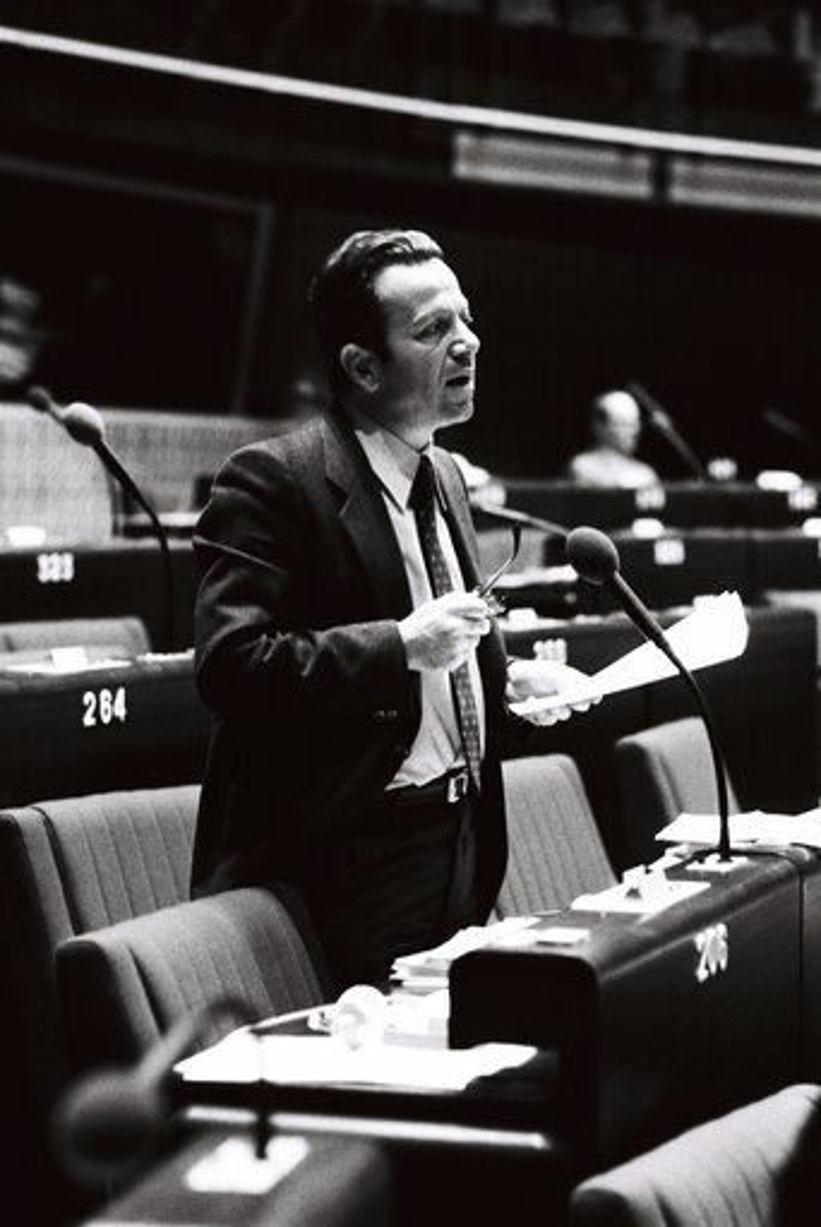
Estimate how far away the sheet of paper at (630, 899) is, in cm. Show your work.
Opposite edges: (571, 905), (706, 889)
Actual size parallel to the image plane ≈ 13.1 cm
Apparent size = √((706 − 571)² + (905 − 889)²) = 136 px
Focal length ≈ 4460 px
Distance from the camera = focal length × actual size ÷ apparent size = 4460 × 13.1 ÷ 136 = 429.6 cm
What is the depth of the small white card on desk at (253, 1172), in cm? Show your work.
Opposite edges: (183, 1182), (309, 1146)
Actual size parallel to the image plane ≈ 9.4 cm
Apparent size = √((309 − 183)² + (1182 − 1146)²) = 131 px
Distance from the camera = focal length × actual size ÷ apparent size = 4460 × 9.4 ÷ 131 = 320.0 cm
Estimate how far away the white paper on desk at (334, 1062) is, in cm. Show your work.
Opposite edges: (193, 1055), (514, 1069)
Actual size parallel to the image plane ≈ 28.1 cm
Apparent size = √((514 − 193)² + (1069 − 1055)²) = 321 px
Distance from the camera = focal length × actual size ÷ apparent size = 4460 × 28.1 ÷ 321 = 390.4 cm
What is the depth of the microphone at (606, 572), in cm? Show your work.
Opposite edges: (568, 532), (730, 844)
Actual size parallel to the image plane ≈ 37.1 cm
Apparent size = √((730 − 568)² + (844 − 532)²) = 352 px
Distance from the camera = focal length × actual size ÷ apparent size = 4460 × 37.1 ÷ 352 = 470.1 cm
